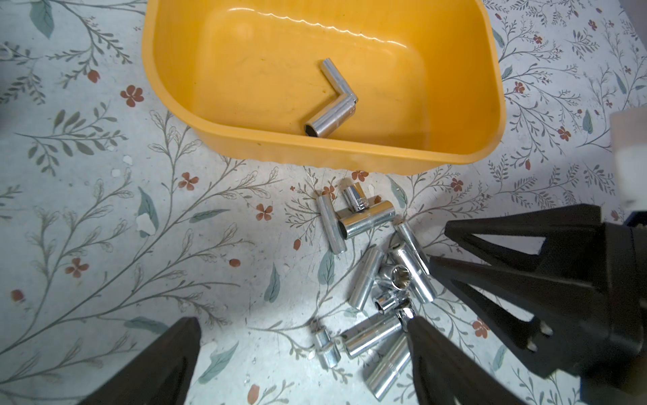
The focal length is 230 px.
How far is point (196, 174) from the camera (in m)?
0.178
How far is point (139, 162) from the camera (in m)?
0.171
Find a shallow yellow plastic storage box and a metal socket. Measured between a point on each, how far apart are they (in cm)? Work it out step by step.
Shallow yellow plastic storage box: pixel (234, 55), depth: about 19.9 cm
Metal socket: pixel (360, 294), depth: about 18.0 cm
Gap across the image: about 21.7 cm
Depth gap = 19.9 - 18.0 = 1.9 cm
Distance = sqrt(gap across the image^2 + depth gap^2) = sqrt(21.7^2 + 1.9^2) = 21.8 cm
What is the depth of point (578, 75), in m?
0.295
